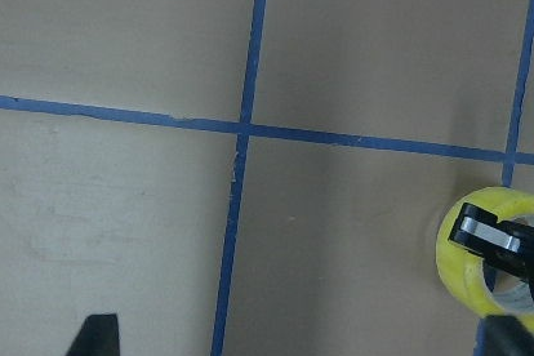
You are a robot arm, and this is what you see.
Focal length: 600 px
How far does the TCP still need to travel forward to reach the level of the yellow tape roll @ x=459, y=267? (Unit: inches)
12.6 in
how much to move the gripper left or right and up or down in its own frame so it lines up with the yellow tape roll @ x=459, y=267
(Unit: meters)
right by 0.160 m; down by 0.103 m
